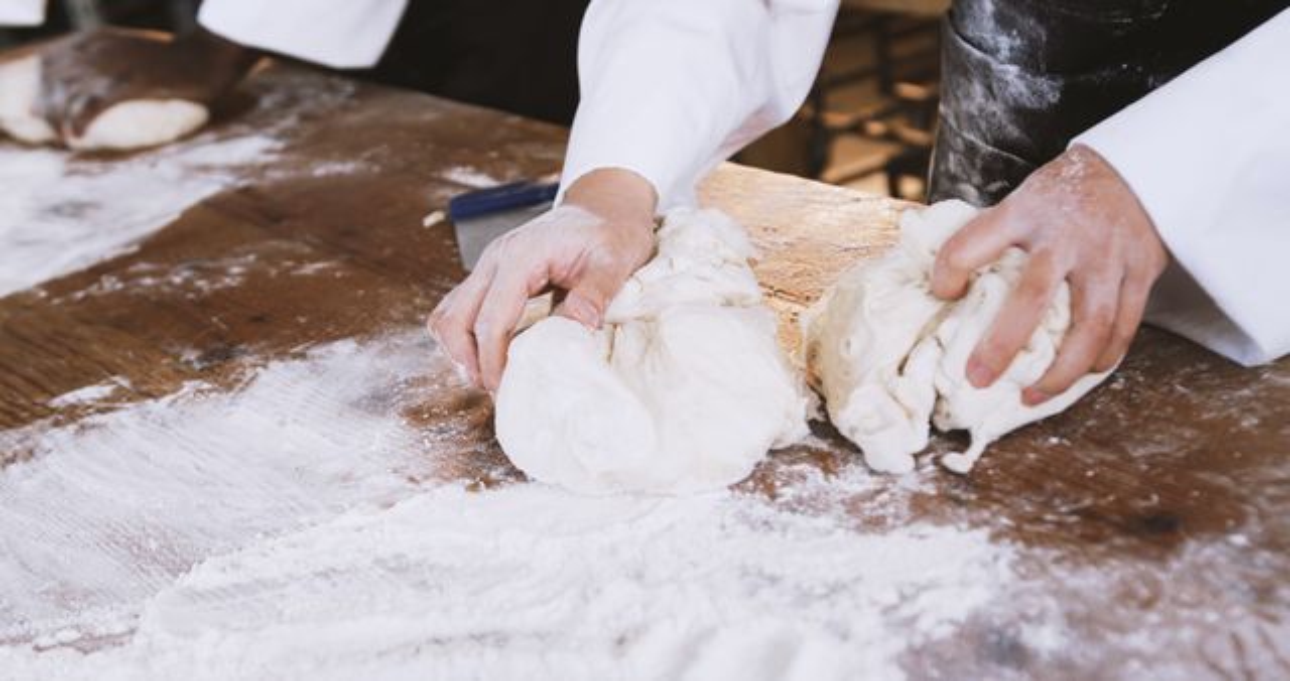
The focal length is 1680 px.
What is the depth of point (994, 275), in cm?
97.7
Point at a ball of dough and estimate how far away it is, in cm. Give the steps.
Location: (658, 377)
Edge pixels: (512, 462), (770, 313)
Size in the image = sqrt((770 - 512)**2 + (462 - 313)**2) = 298 px
Physical size ~ 17.5 cm
Distance from the camera = focal length * physical size / size in the image = 1680 * 17.5 / 298 = 98.7 cm
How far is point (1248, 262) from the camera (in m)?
1.000
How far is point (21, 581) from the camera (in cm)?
99.5
